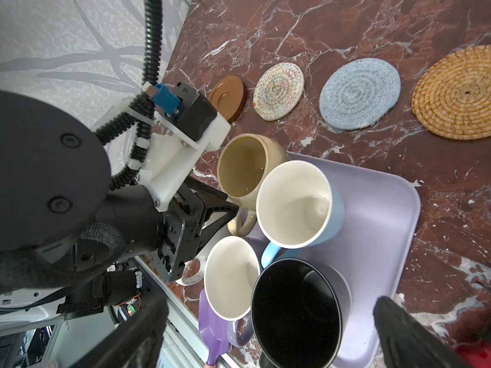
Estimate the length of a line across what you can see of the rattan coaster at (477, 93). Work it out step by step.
Actual size: about 10.5 cm
Opposite edges: (462, 49), (490, 135)
Size in pixels = sqrt((490 - 462)^2 + (135 - 49)^2) = 90 px
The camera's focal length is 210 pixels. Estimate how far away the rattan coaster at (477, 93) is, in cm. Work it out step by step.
Distance = focal length * actual size / size in pixels = 210 * 10.5 / 90 = 24.5 cm
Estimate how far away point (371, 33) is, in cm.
31.9
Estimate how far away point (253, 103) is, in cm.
41.2
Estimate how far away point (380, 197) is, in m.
0.26
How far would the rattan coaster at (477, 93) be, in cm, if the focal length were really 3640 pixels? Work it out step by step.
Distance = focal length * actual size / size in pixels = 3640 * 10.5 / 90 = 424.7 cm
